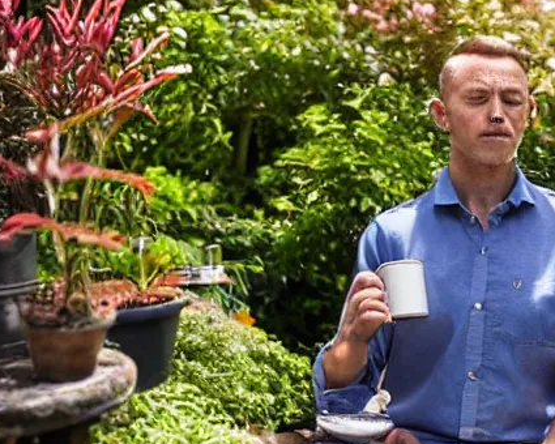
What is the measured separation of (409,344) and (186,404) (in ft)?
2.68

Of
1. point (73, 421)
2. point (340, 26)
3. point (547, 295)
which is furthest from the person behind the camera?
point (340, 26)

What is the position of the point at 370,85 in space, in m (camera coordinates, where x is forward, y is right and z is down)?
(6.64, 0.55, -0.82)

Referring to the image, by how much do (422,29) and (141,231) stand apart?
2.64m

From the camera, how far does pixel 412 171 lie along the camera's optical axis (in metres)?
5.55

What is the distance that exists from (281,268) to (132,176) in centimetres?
325

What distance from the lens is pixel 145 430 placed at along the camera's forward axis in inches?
137

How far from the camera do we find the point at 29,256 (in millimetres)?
2995

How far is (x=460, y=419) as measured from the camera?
3.54 metres

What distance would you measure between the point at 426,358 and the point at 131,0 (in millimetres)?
3970

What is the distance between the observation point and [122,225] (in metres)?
5.05

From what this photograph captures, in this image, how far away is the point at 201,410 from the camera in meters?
3.94

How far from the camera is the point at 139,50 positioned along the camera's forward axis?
2.91 m

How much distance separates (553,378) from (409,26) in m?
3.67

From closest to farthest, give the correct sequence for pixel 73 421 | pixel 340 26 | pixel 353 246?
pixel 73 421 → pixel 353 246 → pixel 340 26

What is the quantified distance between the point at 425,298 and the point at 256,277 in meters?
2.57

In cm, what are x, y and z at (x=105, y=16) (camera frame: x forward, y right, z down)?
(284, -44, -52)

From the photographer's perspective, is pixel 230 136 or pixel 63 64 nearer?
pixel 63 64

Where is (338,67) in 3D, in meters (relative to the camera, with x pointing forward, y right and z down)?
(6.56, 0.36, -0.91)

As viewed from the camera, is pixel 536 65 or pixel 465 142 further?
pixel 536 65

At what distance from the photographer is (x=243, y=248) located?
5.85m

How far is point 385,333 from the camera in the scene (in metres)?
3.72

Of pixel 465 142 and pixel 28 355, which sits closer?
pixel 28 355
